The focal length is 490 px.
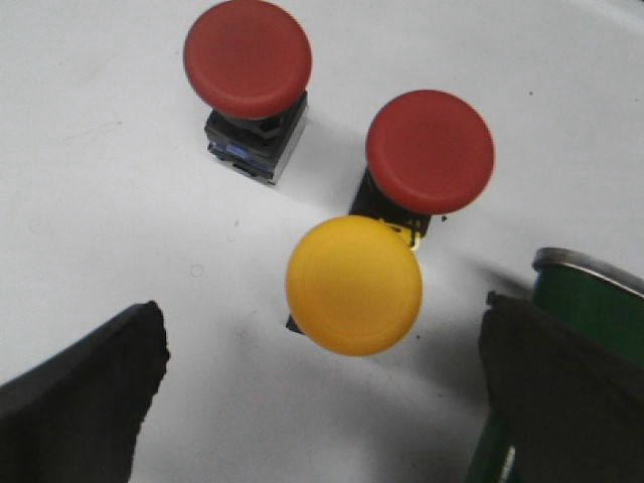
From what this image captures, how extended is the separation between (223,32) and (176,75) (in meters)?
0.085

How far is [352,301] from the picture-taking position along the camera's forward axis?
0.438 feet

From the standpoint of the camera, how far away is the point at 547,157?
0.228 m

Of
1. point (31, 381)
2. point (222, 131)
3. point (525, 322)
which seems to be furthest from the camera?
point (222, 131)

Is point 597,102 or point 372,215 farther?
point 597,102

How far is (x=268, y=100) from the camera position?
14.5 centimetres

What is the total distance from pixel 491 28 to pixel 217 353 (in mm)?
196

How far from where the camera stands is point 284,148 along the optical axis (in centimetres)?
19.5

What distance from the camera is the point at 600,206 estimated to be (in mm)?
224

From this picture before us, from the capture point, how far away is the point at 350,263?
136 millimetres

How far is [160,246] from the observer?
20.7 cm

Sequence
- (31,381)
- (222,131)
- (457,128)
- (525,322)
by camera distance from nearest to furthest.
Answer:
1. (31,381)
2. (525,322)
3. (457,128)
4. (222,131)

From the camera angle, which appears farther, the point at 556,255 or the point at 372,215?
the point at 372,215

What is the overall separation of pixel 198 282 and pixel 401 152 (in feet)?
0.350

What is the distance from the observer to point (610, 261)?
219 millimetres

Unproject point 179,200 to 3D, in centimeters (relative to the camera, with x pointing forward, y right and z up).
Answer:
(21.2, -6.1, 0.8)

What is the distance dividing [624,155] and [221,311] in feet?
0.641

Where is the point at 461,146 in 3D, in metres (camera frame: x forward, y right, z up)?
(0.146, 0.041, 0.021)

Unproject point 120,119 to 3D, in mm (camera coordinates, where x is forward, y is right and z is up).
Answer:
(218, -89, 44)

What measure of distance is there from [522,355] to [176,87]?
0.608 ft

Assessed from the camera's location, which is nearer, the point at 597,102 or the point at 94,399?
the point at 94,399

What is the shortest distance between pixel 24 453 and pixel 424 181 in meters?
0.112

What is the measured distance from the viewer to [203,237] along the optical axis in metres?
0.209
